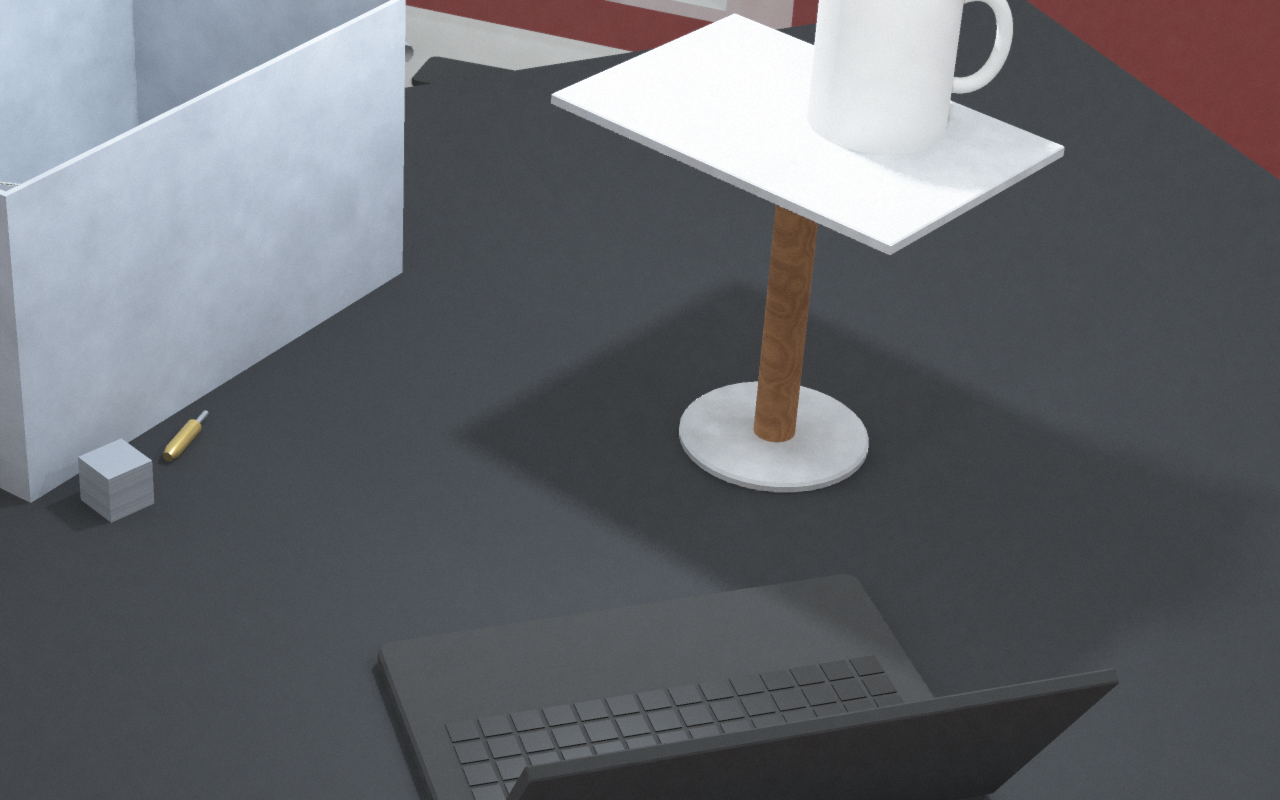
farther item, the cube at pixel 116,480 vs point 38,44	Point 38,44
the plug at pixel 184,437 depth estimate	170 centimeters
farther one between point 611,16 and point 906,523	Point 611,16
